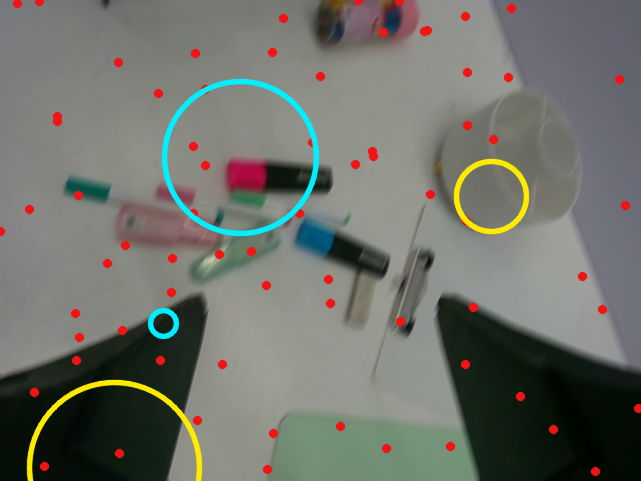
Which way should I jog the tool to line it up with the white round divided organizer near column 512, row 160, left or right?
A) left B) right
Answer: B
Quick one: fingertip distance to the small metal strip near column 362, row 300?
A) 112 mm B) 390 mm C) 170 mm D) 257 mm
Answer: D
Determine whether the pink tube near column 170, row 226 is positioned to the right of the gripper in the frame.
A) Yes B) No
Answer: B
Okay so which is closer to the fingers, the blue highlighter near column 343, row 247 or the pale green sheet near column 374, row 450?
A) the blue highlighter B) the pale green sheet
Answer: A
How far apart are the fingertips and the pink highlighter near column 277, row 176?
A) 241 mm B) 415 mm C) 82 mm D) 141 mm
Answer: A
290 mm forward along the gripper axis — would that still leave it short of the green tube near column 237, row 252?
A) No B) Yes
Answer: A
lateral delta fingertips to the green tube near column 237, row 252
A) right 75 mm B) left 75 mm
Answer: B
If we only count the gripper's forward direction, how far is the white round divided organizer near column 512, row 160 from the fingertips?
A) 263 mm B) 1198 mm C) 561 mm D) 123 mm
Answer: A
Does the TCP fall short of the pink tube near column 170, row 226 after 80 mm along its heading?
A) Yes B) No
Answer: A
